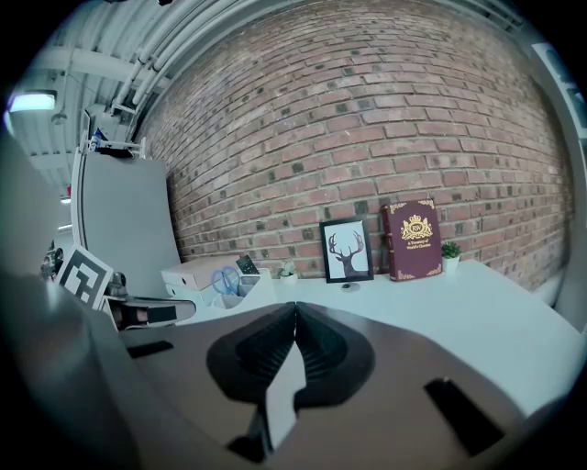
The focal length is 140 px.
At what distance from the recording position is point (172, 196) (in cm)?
75.1

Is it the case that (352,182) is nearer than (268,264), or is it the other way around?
(352,182)

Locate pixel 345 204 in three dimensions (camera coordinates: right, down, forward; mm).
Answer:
(165, -101, 435)

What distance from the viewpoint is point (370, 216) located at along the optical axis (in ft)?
1.362

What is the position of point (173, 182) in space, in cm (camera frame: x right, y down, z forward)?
(-82.0, -35.7, 72.6)

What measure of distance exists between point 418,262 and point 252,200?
0.613m

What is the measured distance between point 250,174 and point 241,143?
6.16 inches

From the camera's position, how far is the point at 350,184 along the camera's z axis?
0.417m

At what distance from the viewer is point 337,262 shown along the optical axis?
43.6 centimetres

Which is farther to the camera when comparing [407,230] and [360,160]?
[360,160]

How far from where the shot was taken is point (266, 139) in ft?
1.559

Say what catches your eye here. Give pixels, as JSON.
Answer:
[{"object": "scissors", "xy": [223, 277]}]

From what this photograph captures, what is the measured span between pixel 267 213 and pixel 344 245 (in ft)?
1.013

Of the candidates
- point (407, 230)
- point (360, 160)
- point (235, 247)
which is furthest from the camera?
point (235, 247)

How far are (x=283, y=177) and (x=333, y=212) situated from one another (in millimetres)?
218

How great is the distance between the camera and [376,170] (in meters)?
0.382

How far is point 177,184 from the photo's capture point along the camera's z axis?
0.711 meters

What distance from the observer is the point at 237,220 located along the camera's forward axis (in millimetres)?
588
